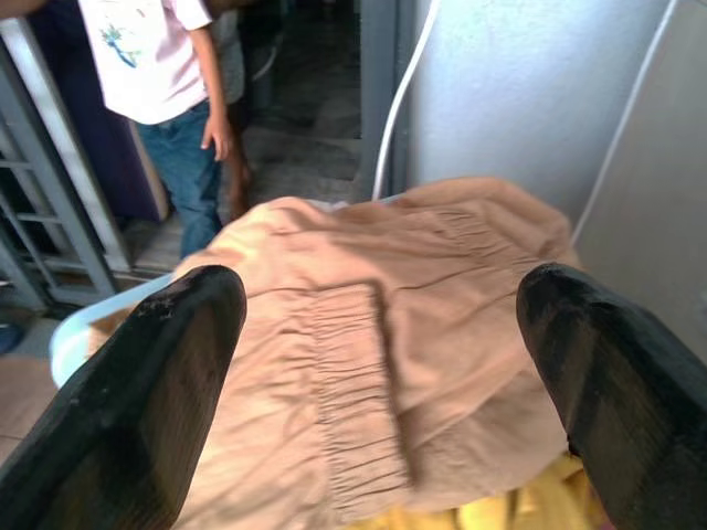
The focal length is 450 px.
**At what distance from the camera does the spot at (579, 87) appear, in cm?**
about 72.3 centimetres

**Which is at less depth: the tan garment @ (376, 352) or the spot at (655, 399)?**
the spot at (655, 399)

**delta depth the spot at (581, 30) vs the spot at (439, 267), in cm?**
about 43.5 centimetres

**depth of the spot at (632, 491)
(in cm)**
about 6.7 centimetres

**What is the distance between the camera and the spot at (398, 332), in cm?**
about 20.8 centimetres

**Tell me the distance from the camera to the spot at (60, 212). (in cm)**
about 93.6 centimetres

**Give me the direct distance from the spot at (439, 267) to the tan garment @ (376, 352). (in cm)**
about 6.3 centimetres

